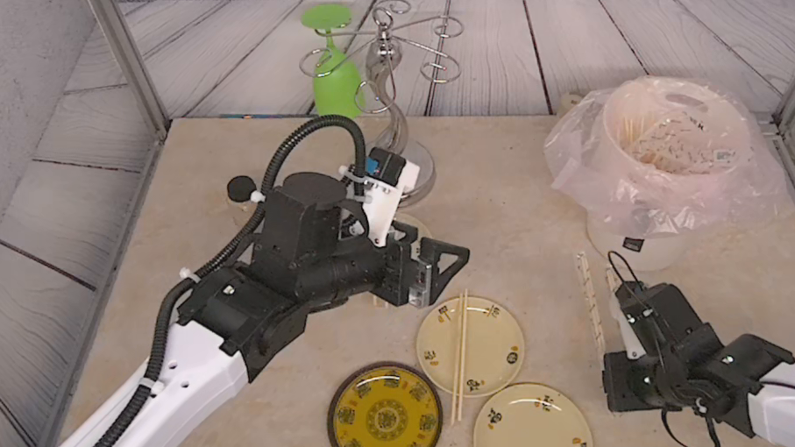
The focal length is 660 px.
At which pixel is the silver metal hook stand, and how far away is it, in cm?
(389, 24), 91.0 cm
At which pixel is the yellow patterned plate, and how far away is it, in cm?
(386, 420), 87.4 cm
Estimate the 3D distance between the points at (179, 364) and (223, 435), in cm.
43.4
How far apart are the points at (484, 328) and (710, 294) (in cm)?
35.2
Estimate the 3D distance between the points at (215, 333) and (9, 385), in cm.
51.7
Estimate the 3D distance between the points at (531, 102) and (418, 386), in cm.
58.1
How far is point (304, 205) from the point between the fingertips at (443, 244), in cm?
22.5
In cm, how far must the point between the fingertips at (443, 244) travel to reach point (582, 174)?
25.5
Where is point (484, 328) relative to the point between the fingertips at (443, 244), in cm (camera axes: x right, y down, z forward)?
6.0, 14.4, 21.2
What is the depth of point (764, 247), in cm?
105.9
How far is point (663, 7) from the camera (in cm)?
109.8
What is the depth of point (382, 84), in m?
0.99
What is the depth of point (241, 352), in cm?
50.3
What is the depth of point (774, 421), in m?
0.56
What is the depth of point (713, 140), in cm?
90.7
